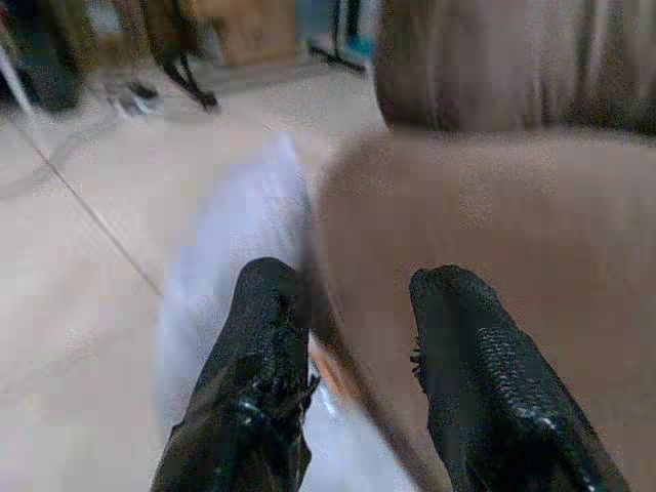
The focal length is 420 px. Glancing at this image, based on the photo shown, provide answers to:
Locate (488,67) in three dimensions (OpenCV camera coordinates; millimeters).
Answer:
(160, -179, 426)

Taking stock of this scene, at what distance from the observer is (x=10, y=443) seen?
58.1cm

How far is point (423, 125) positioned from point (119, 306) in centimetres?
63.8

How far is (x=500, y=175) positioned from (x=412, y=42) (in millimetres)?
164

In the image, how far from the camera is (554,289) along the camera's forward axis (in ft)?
0.87

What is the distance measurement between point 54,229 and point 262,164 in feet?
2.39

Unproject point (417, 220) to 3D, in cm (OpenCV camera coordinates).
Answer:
(6.8, -1.7, 33.0)

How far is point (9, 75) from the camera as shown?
1257mm

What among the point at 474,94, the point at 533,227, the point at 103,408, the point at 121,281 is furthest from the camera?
the point at 121,281

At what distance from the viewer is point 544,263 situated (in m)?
0.28

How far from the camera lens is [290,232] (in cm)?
38.3

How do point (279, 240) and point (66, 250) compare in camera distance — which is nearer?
point (279, 240)

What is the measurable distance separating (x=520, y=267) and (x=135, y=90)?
1382 millimetres

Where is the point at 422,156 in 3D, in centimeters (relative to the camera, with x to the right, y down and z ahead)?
(9.2, -8.6, 41.8)

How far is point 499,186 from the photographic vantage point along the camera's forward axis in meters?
0.36

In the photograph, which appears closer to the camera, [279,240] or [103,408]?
[279,240]

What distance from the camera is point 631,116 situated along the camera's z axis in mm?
501

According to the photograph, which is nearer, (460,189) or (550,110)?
(460,189)

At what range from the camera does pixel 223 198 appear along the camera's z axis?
38.8 cm

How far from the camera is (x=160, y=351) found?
1.294 ft

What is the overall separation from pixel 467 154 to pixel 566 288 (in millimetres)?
195

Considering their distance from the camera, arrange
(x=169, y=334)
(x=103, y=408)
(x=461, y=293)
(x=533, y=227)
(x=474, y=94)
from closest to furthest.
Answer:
1. (x=461, y=293)
2. (x=533, y=227)
3. (x=169, y=334)
4. (x=474, y=94)
5. (x=103, y=408)

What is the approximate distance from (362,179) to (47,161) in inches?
43.13
